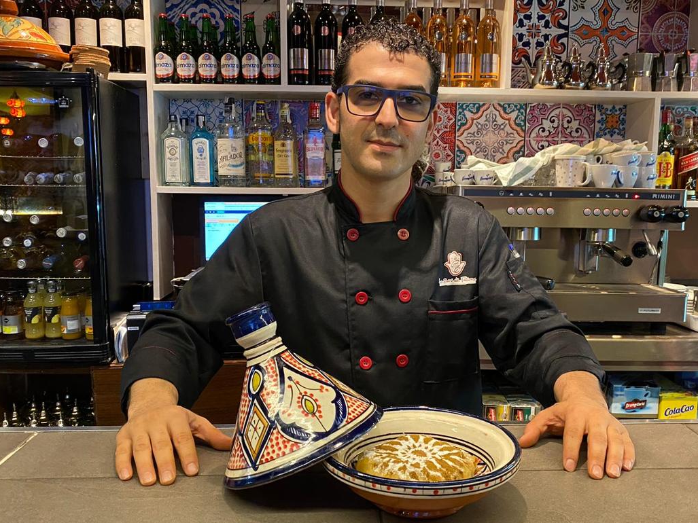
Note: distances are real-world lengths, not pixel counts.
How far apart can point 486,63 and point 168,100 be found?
145cm

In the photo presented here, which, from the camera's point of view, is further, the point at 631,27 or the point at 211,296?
the point at 631,27

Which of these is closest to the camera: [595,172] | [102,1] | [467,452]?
[467,452]

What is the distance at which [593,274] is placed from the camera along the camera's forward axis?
7.64 feet

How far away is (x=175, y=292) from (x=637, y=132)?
2.30m

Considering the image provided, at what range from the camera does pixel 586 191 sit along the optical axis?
2165mm

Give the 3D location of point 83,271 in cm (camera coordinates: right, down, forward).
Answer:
(-113, 4, 251)

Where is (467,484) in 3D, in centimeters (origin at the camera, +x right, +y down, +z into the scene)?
(13, 24, 62)

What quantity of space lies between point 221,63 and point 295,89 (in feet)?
1.18

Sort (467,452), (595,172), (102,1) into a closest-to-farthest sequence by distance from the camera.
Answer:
(467,452)
(595,172)
(102,1)

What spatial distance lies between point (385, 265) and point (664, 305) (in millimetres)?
1323

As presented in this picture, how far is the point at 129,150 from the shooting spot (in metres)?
2.62

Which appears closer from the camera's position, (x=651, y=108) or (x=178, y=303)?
(x=178, y=303)

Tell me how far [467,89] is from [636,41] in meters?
1.03

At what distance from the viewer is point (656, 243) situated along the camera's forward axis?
2.32 meters

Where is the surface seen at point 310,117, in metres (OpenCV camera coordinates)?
(-0.18, -0.68, 2.75)

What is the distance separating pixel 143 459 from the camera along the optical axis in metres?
0.81

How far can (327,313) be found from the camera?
1.37 meters

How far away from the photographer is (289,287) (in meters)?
1.40

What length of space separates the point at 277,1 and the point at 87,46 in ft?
2.95

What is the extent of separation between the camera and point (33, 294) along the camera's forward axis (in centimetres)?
250

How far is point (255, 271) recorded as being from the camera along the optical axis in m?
1.39

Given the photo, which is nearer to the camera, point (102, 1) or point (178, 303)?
point (178, 303)
